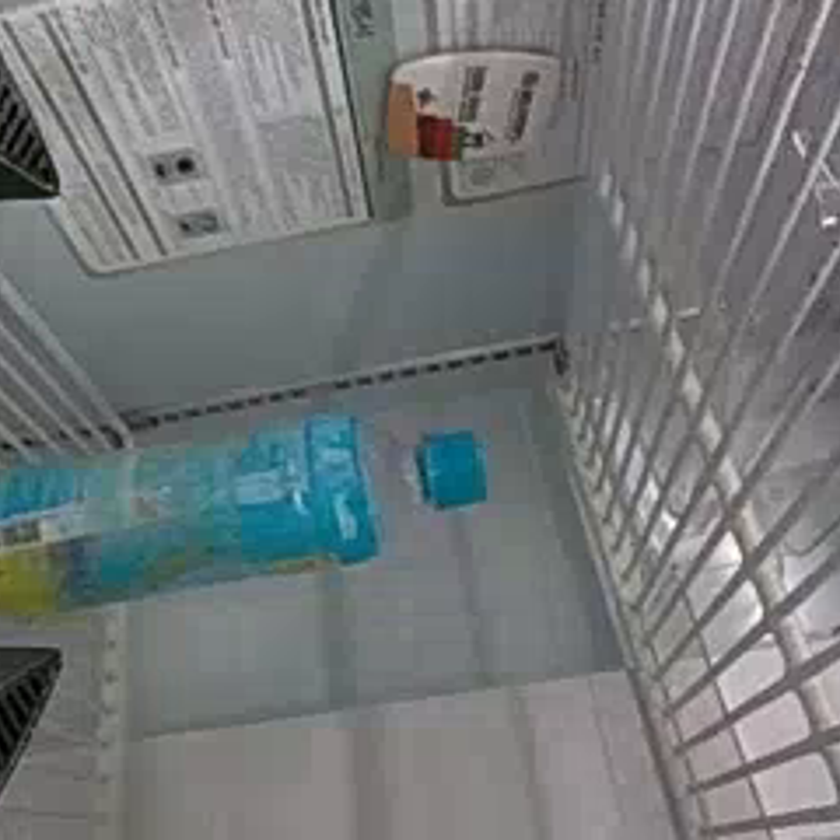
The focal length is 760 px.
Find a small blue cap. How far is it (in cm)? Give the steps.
Location: (456, 470)
Endpoints: (451, 432), (451, 505)
Apparent span = 505 - 432 = 73 px
Real span ≈ 2.8 cm
Distance from the camera = focal length × real span / apparent span = 760 × 2.8 / 73 = 29.2 cm
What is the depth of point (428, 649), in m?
0.429
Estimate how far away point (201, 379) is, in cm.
46.2
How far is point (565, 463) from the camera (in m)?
0.462
